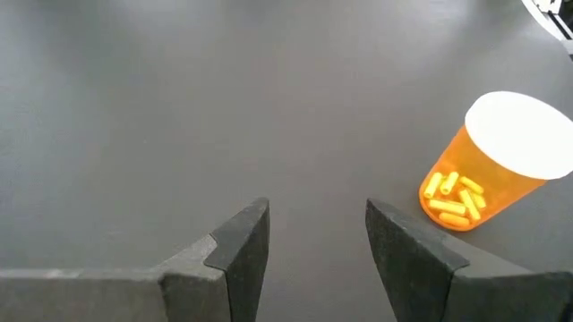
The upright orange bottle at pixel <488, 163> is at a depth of 121 mm.
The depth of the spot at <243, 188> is 173 mm.
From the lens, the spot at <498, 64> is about 268 mm away.
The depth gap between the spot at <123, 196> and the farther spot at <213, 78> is 68 mm.
